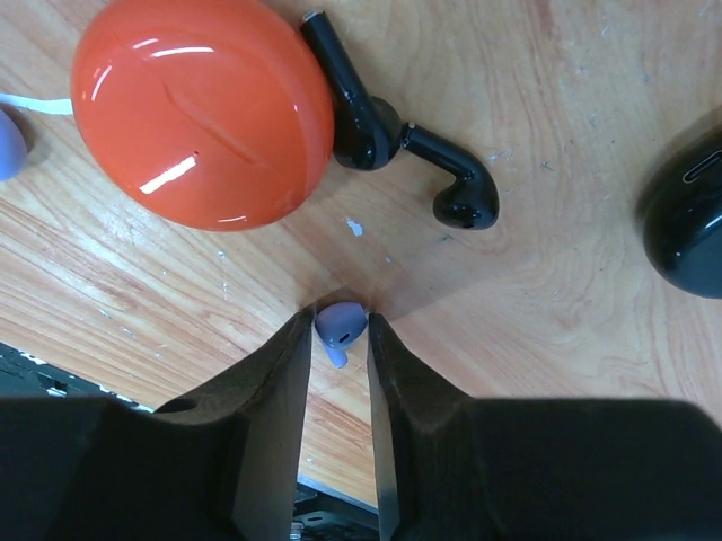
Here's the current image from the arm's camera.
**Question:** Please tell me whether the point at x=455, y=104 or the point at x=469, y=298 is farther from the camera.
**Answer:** the point at x=469, y=298

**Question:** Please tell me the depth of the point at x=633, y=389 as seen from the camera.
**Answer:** 18.5 cm

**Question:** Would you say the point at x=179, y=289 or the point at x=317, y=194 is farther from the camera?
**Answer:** the point at x=179, y=289

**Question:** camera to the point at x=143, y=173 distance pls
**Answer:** 8.4 cm

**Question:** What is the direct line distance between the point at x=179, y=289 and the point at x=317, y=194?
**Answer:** 5.9 cm

